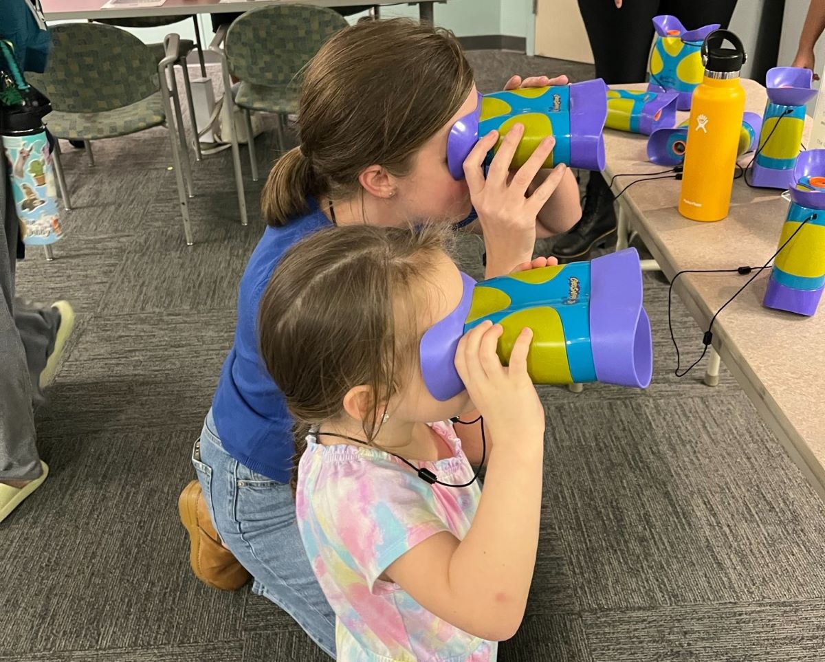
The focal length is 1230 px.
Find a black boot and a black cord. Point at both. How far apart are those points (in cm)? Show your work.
Black boot: pixel (589, 224), depth ~ 268.2 cm
Black cord: pixel (426, 472), depth ~ 132.0 cm
Gap in the image plane ~ 53.6 cm
Depth gap = 268.2 - 132.0 = 136.2 cm
Straight-line distance = sqrt(gap in the image plane**2 + depth gap**2) = sqrt(53.6**2 + 136.2**2) = 146.4 cm
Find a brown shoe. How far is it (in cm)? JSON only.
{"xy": [207, 544], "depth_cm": 173.8}
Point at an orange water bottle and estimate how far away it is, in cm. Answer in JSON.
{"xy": [713, 130], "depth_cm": 147.7}
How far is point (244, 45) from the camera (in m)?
2.73
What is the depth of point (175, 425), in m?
2.21
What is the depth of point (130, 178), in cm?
330.1
